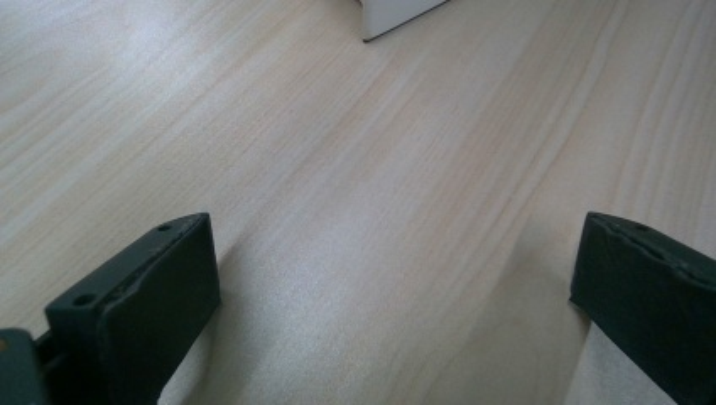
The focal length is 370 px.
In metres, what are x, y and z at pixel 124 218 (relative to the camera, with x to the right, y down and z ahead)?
(-0.069, 0.005, 0.108)

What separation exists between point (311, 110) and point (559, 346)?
10.2cm

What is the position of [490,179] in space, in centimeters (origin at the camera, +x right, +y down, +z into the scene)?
(4.1, -0.7, 11.5)

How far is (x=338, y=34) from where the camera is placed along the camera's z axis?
0.470ft

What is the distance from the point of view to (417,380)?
0.292 feet

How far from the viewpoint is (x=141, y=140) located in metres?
0.120

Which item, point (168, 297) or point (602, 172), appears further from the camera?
point (602, 172)

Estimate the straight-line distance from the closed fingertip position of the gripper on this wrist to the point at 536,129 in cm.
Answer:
6.1

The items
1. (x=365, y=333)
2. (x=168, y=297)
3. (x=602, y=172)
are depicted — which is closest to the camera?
(x=168, y=297)

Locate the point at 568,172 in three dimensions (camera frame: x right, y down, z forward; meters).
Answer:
(0.067, -0.009, 0.116)

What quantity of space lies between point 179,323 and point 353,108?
8.6cm

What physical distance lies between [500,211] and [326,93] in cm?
7.1

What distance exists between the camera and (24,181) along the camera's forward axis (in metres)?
0.113

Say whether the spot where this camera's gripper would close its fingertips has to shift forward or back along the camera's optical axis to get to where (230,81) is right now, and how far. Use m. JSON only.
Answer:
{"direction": "forward", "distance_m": 0.019}

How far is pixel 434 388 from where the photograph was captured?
88 mm

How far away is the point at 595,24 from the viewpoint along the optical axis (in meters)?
0.147

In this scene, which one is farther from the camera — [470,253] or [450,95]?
[450,95]

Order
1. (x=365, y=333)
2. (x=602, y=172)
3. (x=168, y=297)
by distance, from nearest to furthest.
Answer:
(x=168, y=297)
(x=365, y=333)
(x=602, y=172)

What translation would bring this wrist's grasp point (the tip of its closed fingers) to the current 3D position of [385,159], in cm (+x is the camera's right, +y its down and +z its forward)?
(-0.1, -2.1, 0.4)

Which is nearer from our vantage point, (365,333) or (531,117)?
(365,333)

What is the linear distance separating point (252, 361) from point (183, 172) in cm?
6.2

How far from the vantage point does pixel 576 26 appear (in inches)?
5.76

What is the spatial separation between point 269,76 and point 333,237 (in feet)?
0.220

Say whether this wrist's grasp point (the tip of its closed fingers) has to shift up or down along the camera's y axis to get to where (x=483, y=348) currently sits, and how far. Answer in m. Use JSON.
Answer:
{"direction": "down", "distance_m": 0.030}

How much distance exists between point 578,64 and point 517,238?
3.10 inches

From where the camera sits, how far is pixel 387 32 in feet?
0.472

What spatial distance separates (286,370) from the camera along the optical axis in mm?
90
